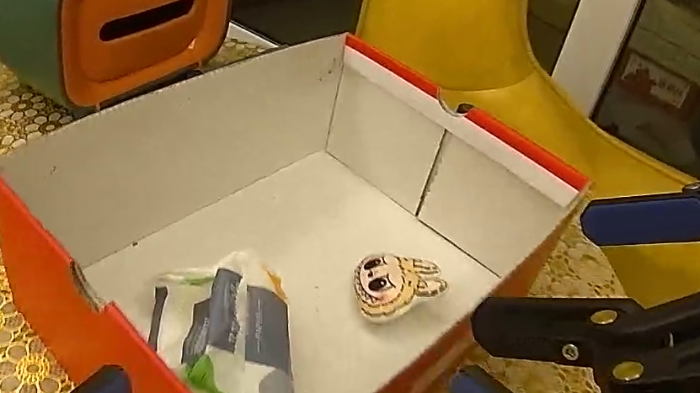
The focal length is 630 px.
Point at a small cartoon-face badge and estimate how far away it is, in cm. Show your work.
Location: (397, 285)
Opposite edges: (355, 296), (438, 266)
Size in pixels = √((438 - 355)² + (296 - 266)²) = 88 px
Physical size ≈ 5.8 cm
Distance = focal length · physical size / size in pixels = 630 · 5.8 / 88 = 41.5 cm
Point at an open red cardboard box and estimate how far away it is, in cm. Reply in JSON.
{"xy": [148, 380], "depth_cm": 23.3}
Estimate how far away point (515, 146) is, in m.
0.39
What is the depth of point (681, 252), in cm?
62.4
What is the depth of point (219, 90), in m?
0.39
